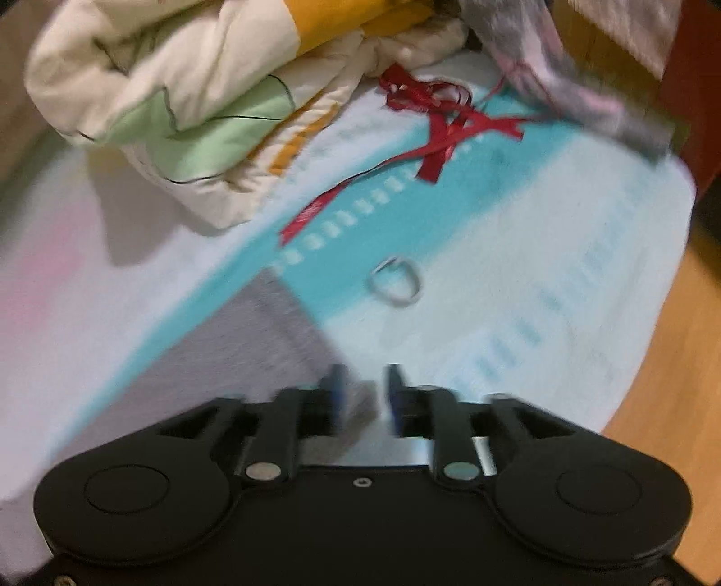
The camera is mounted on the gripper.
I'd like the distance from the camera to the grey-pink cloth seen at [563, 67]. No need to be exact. Approx. 255 mm.
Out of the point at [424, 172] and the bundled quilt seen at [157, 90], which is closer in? The bundled quilt seen at [157, 90].
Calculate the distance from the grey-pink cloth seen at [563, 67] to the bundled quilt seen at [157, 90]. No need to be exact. Approx. 383 mm.
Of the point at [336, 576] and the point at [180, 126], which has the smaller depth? The point at [336, 576].
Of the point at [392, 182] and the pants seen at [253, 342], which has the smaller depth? The pants seen at [253, 342].
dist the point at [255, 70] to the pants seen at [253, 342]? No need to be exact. Approx. 186 mm.
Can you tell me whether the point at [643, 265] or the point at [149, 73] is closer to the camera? The point at [149, 73].
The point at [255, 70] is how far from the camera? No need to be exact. Approx. 181 mm.
